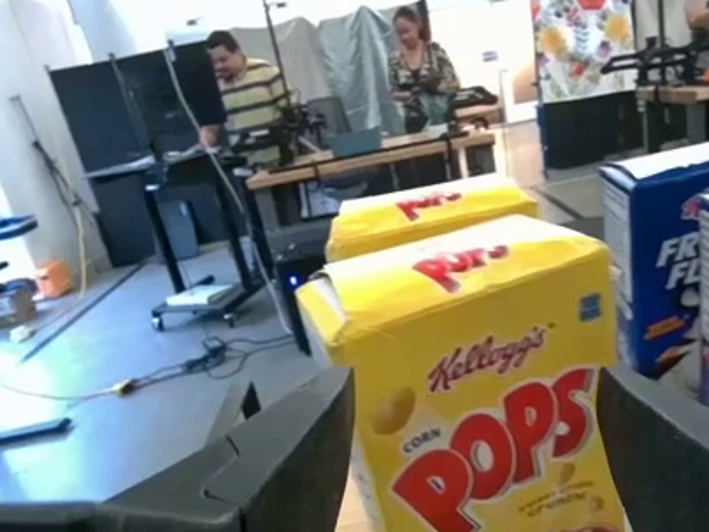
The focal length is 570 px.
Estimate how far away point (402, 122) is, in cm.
301.7
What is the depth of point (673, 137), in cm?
339.7
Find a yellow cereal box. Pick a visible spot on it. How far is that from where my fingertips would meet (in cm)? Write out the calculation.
Where the fingertips would meet: pixel (484, 393), depth: about 11.0 cm
Yellow cereal box: pixel (386, 220), depth: about 19.8 cm
Ahead = object depth - fingertip depth = 19.8 - 11.0 = 8.8 cm
Right of the fingertips: about -2.6 cm
Down from the fingertips: about -4.5 cm
Distance = sqrt(ahead^2 + right^2 + down^2) = sqrt(8.8^2 + (-2.6)^2 + (-4.5)^2) = 10.2 cm
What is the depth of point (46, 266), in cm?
440.0
